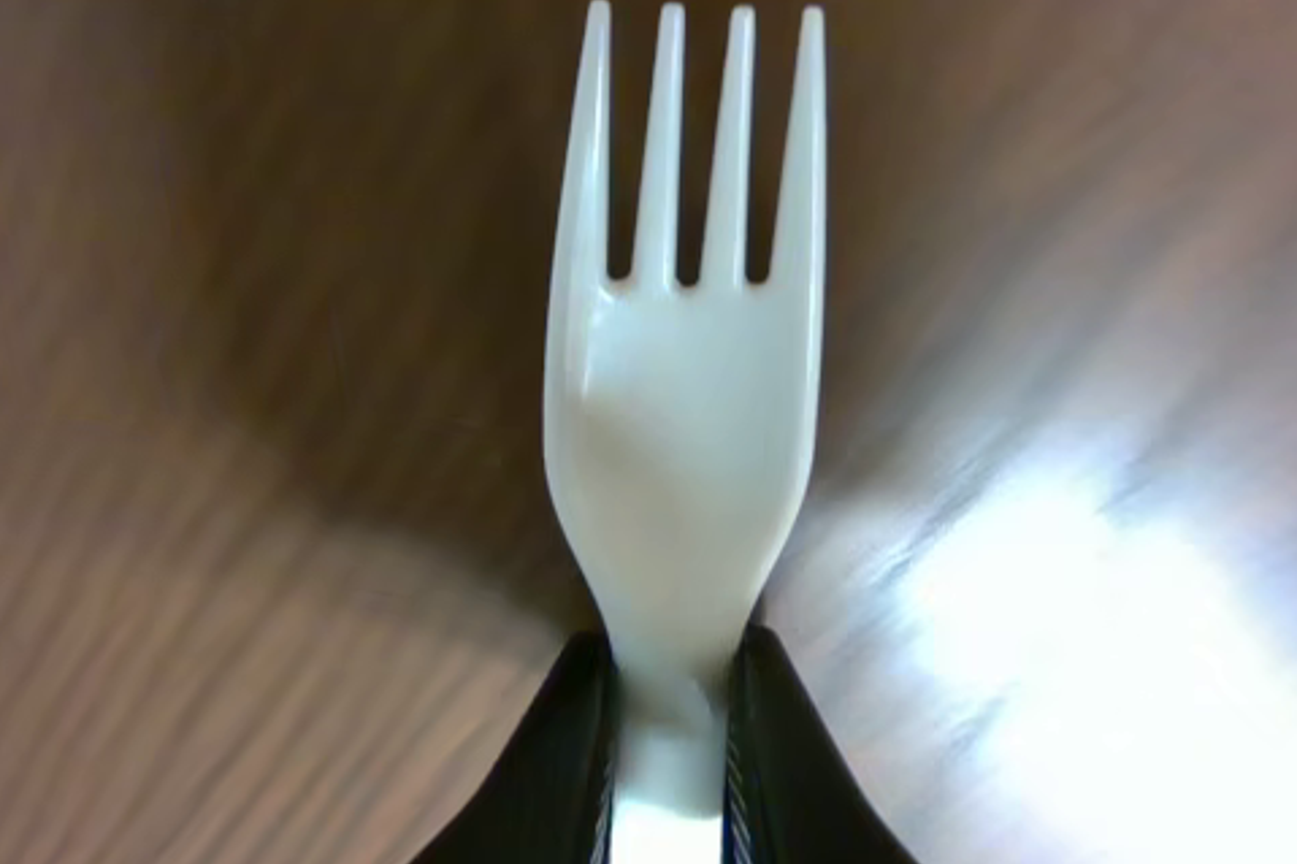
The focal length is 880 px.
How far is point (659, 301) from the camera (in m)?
0.083
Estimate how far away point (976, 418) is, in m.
0.085
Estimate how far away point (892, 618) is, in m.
0.095
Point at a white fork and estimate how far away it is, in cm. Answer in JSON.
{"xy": [683, 364], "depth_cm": 8.4}
